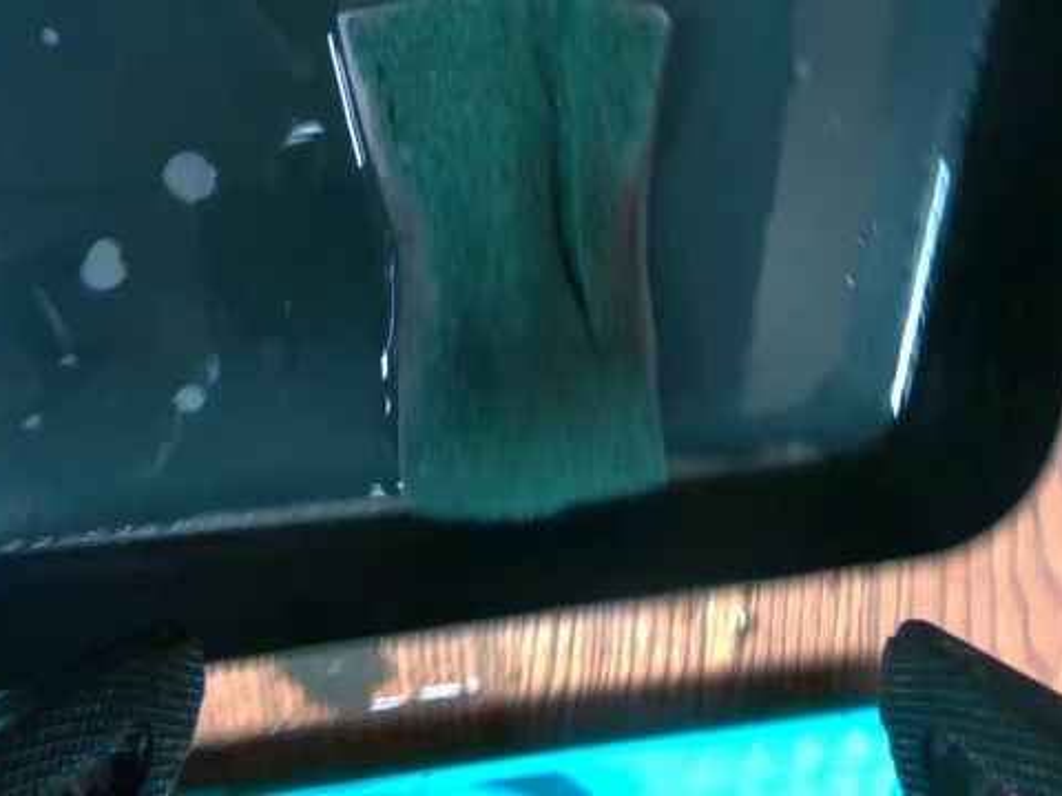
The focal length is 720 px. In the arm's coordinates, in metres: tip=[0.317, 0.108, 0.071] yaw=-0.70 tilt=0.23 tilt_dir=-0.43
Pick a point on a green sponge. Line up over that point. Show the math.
Green sponge: at (503, 85)
Spot straight below the gripper: (478, 465)
Error right in the image ≈ 0.005 m
Error up in the image ≈ 0.071 m
Image right, in the arm's axes = (cos(yaw), sin(yaw)) = (cos(-0.70), sin(-0.70)) = (0.765, -0.644)
Image up, in the arm's axes = (-sin(yaw), cos(yaw)) = (0.644, 0.765)
Move = error right · image right + error up · image up = 0.005 · (0.765, -0.644) + 0.071 · (0.644, 0.765) = (0.050, 0.051) m
Target = tip + move = (0.317, 0.108) + (0.050, 0.051) = (0.367, 0.159) m
Distance to move = √(0.050² + 0.051²) = 0.071 m
Lined up to begin with (within 0.02 m)? 0.071 ≥ 0.02, so no
